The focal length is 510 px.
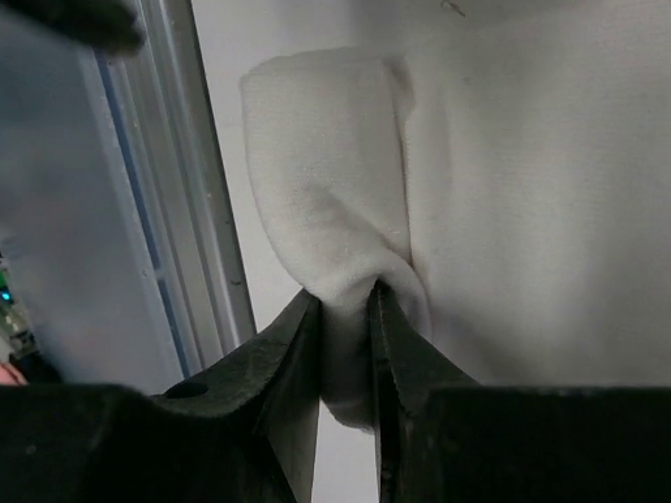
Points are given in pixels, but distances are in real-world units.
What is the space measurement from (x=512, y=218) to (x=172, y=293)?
211mm

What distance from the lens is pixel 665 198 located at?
0.094 m

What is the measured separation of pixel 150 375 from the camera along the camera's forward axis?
361mm

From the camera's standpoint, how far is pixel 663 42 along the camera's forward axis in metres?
0.084

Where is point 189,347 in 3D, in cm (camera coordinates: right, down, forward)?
(-8.2, 5.4, 29.5)

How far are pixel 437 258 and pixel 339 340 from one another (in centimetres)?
3.5

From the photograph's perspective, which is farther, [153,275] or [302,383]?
[153,275]

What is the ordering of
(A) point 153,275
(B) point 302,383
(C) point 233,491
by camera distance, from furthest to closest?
(A) point 153,275 → (B) point 302,383 → (C) point 233,491

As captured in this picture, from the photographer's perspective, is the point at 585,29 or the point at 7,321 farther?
the point at 7,321

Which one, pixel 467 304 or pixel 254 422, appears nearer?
pixel 254 422

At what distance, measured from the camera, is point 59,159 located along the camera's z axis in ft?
1.101

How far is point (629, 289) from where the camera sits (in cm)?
10.5

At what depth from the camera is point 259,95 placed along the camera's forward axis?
0.428 ft

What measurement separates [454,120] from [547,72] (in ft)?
0.084

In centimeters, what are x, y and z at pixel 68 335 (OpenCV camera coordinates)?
(-26.0, 8.1, 51.5)

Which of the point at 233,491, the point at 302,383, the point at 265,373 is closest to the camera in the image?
the point at 233,491

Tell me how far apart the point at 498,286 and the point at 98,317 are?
361 millimetres

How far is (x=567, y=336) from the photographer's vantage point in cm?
12.0

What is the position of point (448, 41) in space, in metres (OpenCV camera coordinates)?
(0.026, -0.048, 0.114)

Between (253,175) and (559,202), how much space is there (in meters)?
0.076

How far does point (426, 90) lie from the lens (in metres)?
0.123

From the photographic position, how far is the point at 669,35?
84 millimetres

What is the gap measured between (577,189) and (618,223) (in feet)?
0.035
